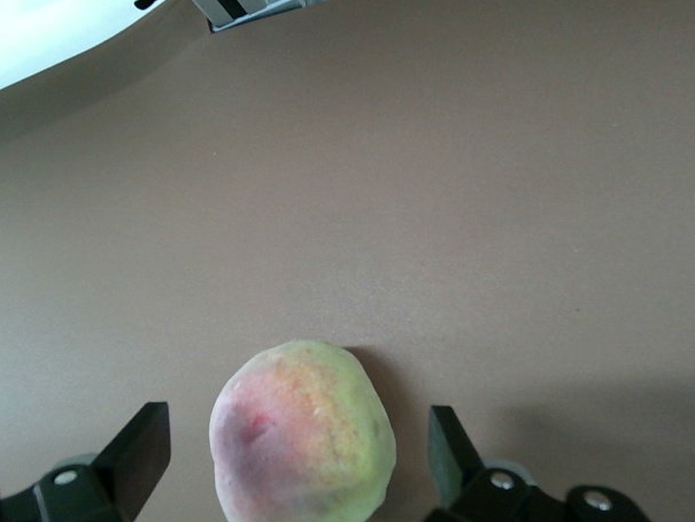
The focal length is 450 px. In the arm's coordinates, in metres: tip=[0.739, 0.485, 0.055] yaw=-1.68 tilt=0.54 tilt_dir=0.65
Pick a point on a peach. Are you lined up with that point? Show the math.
Peach: at (303, 437)
Going straight down, the gripper lands at: (303, 415)
Error right in the picture ~ 0.006 m
Error up in the picture ~ -0.006 m
Picture right, in the arm's axes = (cos(yaw), sin(yaw)) = (cos(-1.68), sin(-1.68)) = (-0.109, -0.994)
Picture up, in the arm's axes = (-sin(yaw), cos(yaw)) = (0.994, -0.109)
Move = error right * picture right + error up * picture up = 0.006 * (-0.109, -0.994) + (-0.006) * (0.994, -0.109) = (-0.007, -0.005) m
New position = tip + move = (0.739, 0.485) + (-0.007, -0.005) = (0.732, 0.480) m
Length of the move = sqrt((-0.007)**2 + (-0.005)**2) = 0.009 m
Lined up (within 0.02 m)? 0.009 < 0.02, so yes
